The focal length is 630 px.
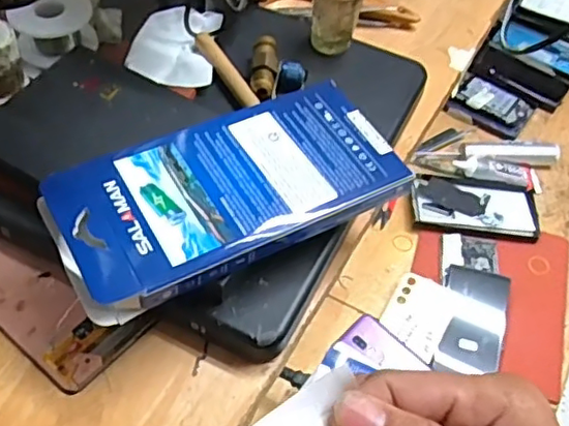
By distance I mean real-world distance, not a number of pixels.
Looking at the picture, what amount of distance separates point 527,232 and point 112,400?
27.60 inches

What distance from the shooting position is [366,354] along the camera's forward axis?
0.753m

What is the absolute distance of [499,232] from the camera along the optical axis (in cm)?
87.1

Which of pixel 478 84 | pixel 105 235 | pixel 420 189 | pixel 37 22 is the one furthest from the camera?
pixel 478 84

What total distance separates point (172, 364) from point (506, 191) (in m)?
0.699

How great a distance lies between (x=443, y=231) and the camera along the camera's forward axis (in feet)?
2.851

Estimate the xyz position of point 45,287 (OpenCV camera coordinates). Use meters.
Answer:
(-0.133, 0.042, 0.347)

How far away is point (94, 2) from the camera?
17.49 inches

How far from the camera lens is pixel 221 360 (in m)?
0.333

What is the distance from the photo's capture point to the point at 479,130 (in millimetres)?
989

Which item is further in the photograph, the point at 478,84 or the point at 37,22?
the point at 478,84

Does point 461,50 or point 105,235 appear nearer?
point 105,235

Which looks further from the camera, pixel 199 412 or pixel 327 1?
pixel 327 1

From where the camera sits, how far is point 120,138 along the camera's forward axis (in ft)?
1.199

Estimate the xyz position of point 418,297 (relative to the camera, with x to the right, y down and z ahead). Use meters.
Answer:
(0.167, 0.106, 0.793)

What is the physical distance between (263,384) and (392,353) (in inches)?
18.10

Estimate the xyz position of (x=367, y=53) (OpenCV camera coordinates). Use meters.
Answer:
(0.060, -0.116, 0.465)

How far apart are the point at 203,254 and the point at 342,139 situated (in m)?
0.110

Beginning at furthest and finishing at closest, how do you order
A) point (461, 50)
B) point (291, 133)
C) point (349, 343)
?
point (349, 343)
point (461, 50)
point (291, 133)

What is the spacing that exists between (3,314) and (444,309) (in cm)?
56.3

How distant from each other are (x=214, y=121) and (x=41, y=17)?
0.489 feet

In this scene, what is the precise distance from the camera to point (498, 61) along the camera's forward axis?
3.530 feet

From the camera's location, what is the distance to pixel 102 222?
0.306 meters
